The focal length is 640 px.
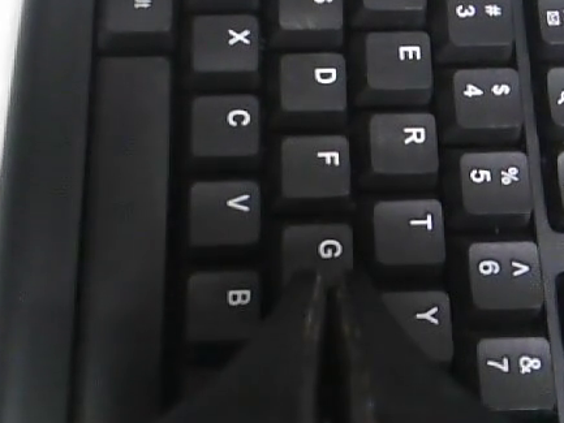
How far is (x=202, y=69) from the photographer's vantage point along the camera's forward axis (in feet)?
0.461

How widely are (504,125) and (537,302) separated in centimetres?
3.8

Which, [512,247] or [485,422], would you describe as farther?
[512,247]

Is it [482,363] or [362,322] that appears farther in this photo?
[482,363]

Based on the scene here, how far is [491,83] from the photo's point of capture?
13.8cm

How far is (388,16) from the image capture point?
0.142m

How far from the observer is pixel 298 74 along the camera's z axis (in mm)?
140

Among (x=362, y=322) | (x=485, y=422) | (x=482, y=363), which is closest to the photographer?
(x=485, y=422)

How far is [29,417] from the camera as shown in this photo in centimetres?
13.2

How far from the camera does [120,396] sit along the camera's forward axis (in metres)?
0.130

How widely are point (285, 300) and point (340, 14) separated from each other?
72 millimetres

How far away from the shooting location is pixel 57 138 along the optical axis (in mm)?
143

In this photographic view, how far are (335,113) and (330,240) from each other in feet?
0.091

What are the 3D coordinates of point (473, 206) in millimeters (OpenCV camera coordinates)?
(40, -1, 133)

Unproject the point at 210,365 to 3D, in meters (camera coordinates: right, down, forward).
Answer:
(-0.014, 0.030, 0.131)

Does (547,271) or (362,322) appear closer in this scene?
(362,322)

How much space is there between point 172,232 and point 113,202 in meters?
0.014

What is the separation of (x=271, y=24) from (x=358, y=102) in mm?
27

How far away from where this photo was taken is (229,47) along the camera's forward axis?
0.142 metres

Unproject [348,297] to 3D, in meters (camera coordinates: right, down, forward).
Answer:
(0.011, 0.014, 0.103)

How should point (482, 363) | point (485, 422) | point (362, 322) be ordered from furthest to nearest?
point (482, 363) → point (362, 322) → point (485, 422)

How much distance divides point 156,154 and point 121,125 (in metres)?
0.010

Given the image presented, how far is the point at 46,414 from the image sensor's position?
132 mm
